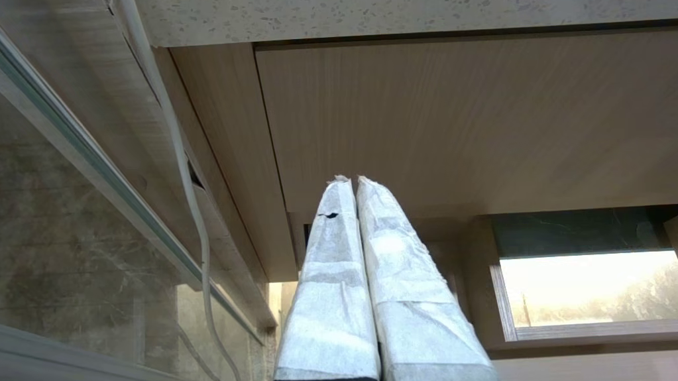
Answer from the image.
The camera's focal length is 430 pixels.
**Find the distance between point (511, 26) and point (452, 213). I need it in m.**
0.332 m

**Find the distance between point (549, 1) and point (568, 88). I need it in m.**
0.110 m

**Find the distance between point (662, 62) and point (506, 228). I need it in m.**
0.466 m

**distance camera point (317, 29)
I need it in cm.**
25.3 cm

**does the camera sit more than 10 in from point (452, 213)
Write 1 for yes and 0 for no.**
1

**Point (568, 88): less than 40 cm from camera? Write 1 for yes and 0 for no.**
1

